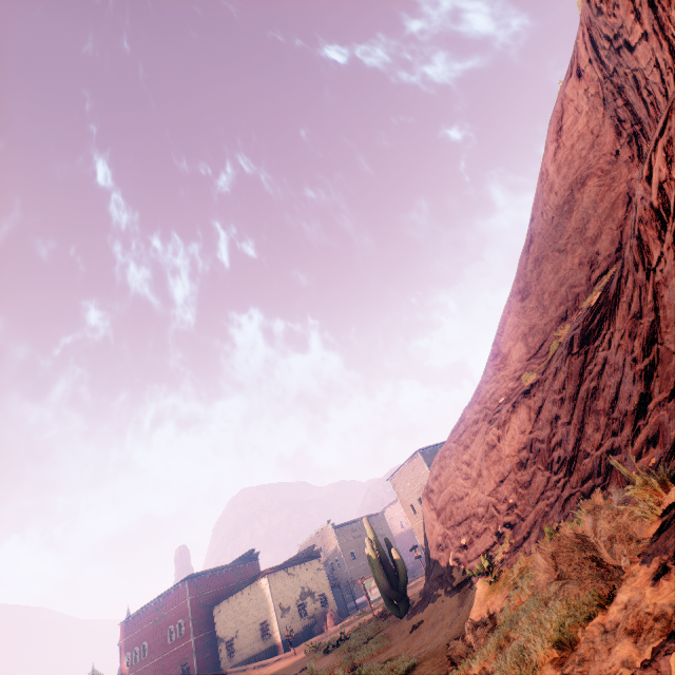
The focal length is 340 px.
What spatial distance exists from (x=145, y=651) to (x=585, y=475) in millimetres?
60290

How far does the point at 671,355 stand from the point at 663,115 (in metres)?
3.26

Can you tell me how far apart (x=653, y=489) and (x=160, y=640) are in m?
58.9

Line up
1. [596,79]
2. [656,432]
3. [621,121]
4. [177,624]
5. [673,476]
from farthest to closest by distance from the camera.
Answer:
[177,624] → [596,79] → [621,121] → [656,432] → [673,476]

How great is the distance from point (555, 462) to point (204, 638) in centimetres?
5004

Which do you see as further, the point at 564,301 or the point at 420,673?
the point at 564,301

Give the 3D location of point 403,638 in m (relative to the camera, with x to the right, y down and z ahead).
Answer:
(2.13, 9.72, 10.90)

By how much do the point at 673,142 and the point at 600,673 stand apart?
18.2ft

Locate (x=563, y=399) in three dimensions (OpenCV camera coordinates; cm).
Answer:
(601, 164, 897)

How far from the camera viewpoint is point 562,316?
40.5ft

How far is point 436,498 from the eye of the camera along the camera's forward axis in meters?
16.4

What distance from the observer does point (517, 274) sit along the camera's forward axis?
623 inches

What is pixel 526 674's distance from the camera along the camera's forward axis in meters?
2.71

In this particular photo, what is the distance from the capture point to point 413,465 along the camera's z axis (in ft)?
133

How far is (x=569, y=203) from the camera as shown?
12.0 metres

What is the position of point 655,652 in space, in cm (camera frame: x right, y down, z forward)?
(170, 168, 180)

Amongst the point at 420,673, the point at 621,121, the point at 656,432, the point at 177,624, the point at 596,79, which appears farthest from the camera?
the point at 177,624

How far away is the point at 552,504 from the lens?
321 inches

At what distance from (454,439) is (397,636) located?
28.5ft

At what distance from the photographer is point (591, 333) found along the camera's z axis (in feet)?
26.0

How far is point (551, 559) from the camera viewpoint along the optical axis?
361 centimetres

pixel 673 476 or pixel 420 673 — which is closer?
pixel 673 476

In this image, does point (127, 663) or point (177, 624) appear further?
point (127, 663)
